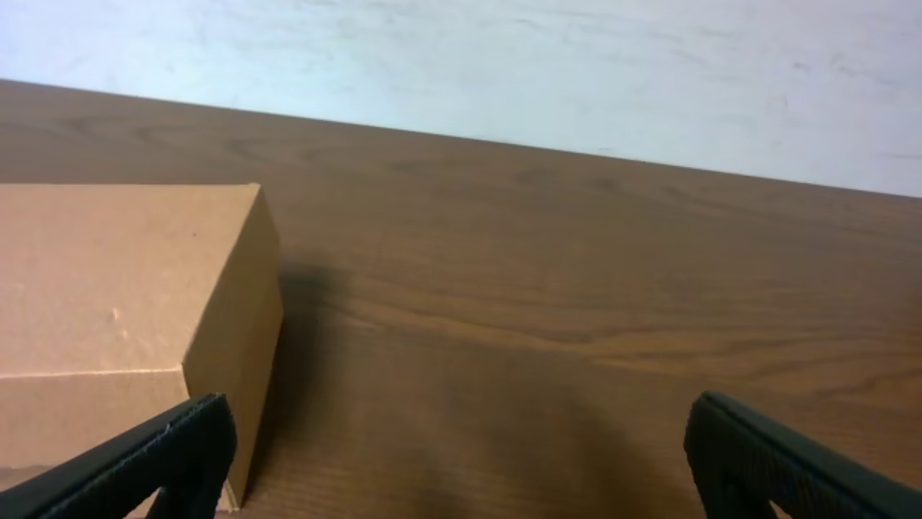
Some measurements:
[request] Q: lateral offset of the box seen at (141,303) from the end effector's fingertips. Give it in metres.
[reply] Left by 0.119 m.
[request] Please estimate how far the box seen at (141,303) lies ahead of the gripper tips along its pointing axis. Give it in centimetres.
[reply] 8.0 cm.
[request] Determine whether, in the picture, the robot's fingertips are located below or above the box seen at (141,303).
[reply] Below.
